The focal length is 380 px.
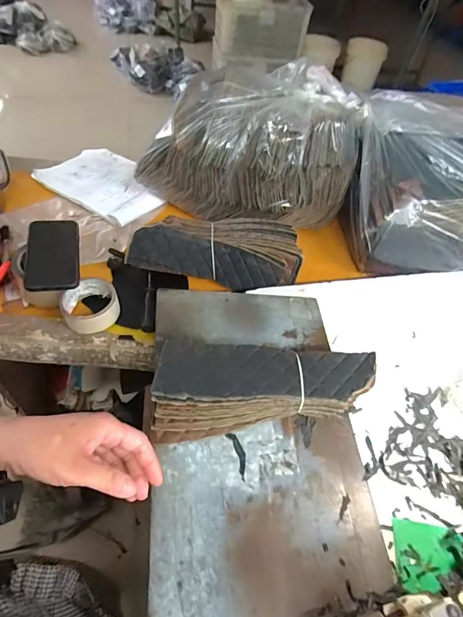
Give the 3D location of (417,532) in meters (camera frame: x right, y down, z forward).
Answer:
(0.206, 0.249, 0.418)

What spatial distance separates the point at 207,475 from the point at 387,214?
0.499m

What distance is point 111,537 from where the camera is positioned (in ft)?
3.315

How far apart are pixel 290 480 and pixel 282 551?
0.231 ft

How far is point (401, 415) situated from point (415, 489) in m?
0.092

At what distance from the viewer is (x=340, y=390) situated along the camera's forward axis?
0.453 metres

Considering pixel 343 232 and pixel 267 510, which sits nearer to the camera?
pixel 267 510

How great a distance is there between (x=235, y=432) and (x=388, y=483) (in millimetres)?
191

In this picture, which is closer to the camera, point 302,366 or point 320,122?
point 302,366

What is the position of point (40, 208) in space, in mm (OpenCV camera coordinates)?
(-386, -203, 762)

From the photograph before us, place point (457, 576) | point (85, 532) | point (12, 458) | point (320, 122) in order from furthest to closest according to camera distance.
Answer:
point (85, 532), point (320, 122), point (457, 576), point (12, 458)

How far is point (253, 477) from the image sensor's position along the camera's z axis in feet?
1.432

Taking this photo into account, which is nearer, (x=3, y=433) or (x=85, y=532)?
(x=3, y=433)

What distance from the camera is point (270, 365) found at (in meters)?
0.466

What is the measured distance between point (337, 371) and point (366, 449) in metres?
0.104

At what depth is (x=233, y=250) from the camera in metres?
0.639

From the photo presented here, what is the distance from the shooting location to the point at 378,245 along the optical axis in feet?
2.175

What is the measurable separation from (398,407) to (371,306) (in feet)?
0.561

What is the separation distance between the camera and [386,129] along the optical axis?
64.7cm

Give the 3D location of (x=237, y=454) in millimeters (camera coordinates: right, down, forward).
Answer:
(7, 175, 450)

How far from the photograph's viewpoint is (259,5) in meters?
2.324

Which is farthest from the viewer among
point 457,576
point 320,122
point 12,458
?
point 320,122

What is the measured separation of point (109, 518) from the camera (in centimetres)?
104.8
